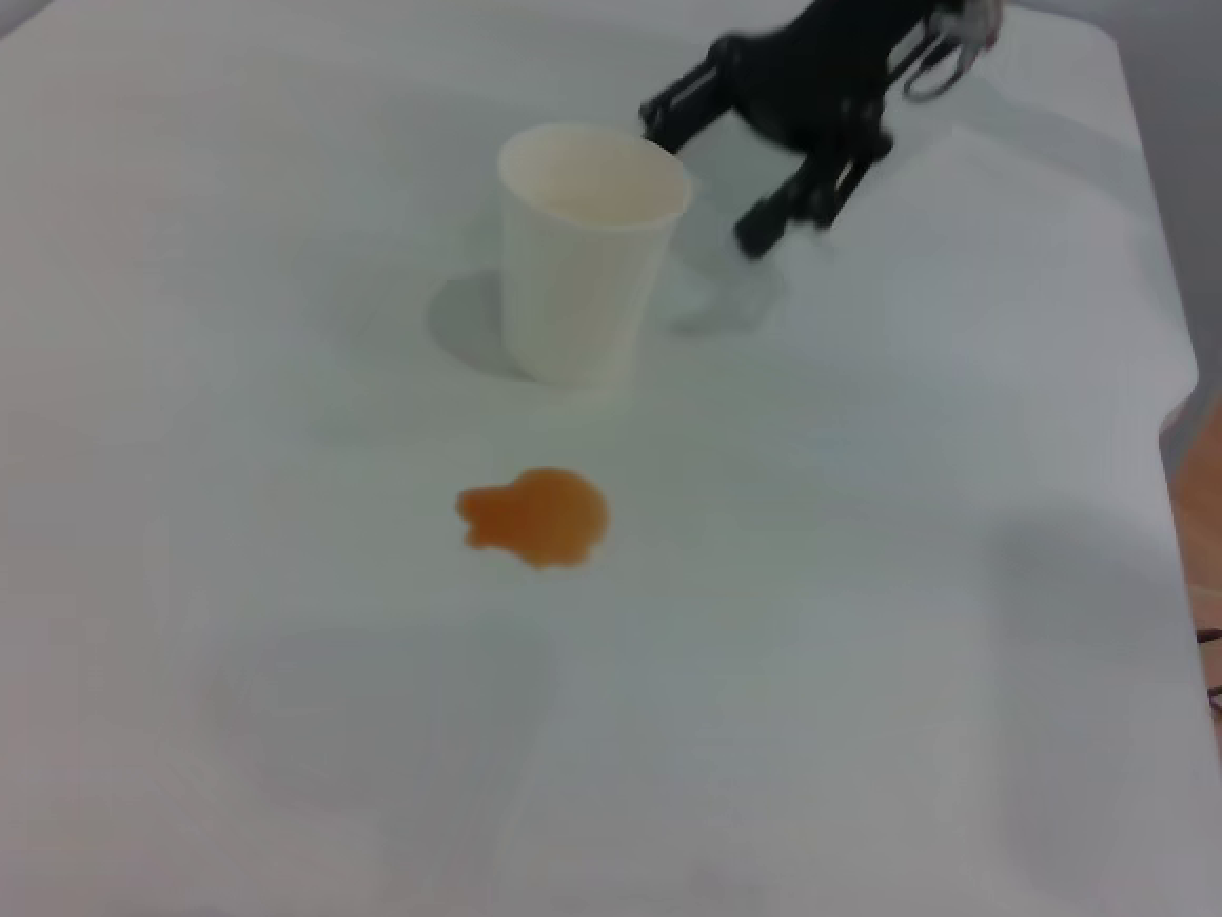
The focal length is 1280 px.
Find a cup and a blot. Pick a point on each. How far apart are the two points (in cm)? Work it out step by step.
Cup: at (590, 249), depth ~ 45.1 cm
Blot: at (538, 519), depth ~ 45.3 cm
Offset in the image plane ~ 9.7 cm
Depth offset = 45.3 - 45.1 = 0.2 cm
Total distance = sqrt(offset in the image plane**2 + depth offset**2) = sqrt(9.7**2 + 0.2**2) = 9.7 cm
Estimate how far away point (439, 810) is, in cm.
36.2
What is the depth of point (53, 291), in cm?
51.1
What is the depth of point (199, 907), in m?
0.333
